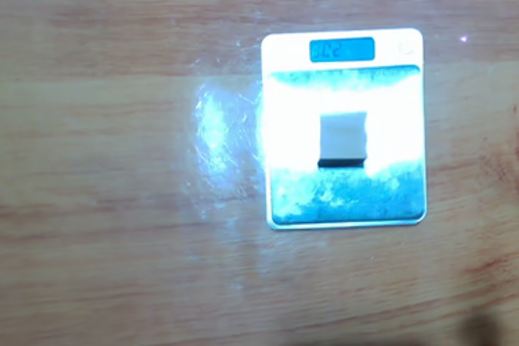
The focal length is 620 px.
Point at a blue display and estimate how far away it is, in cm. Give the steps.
Location: (354, 48)
Edges: (310, 52), (374, 48)
Apparent size = √((374 − 310)² + (52 − 48)²) = 64 px
True size ≈ 4.2 cm
Depth = focal length × true size ÷ apparent size = 620 × 4.2 ÷ 64 = 40.7 cm
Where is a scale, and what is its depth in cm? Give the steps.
Location: (343, 109)
Edges: (340, 31), (344, 226)
Apparent size = √((344 − 340)² + (226 − 31)²) = 195 px
True size ≈ 12.8 cm
Depth = focal length × true size ÷ apparent size = 620 × 12.8 ÷ 195 = 40.7 cm
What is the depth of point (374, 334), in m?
0.427
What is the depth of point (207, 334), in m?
0.427
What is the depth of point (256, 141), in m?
0.424
